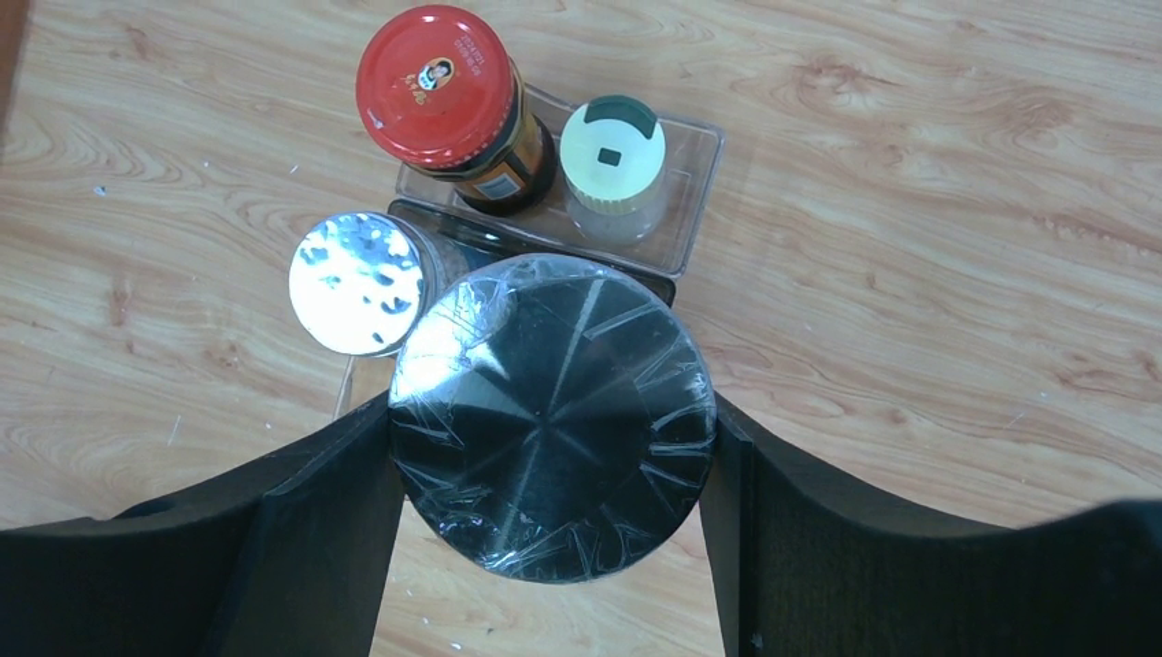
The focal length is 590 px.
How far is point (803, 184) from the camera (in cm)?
35.6
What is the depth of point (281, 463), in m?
0.096
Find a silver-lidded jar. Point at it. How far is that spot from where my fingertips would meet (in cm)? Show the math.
Where the fingertips would meet: pixel (552, 402), depth ≈ 14.9 cm
Silver-lidded jar: pixel (377, 267), depth ≈ 22.7 cm
Ahead = object depth − fingertip depth = 22.7 − 14.9 = 7.8 cm
Right of the fingertips ≈ -7.1 cm
Down from the fingertips ≈ -4.2 cm
Total distance = √(ahead² + right² + down²) = √(7.8² + (-7.1)² + (-4.2)²) = 11.4 cm
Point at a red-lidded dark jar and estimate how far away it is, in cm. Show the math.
Position in the image: (450, 119)
Opposite edges: (386, 150), (520, 82)
Size in the image = √((520 − 386)² + (150 − 82)²) = 150 px
Real size ≈ 6.2 cm
Distance from the camera = focal length × real size ÷ size in the image = 590 × 6.2 ÷ 150 = 24.4 cm
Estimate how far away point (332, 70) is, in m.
0.388
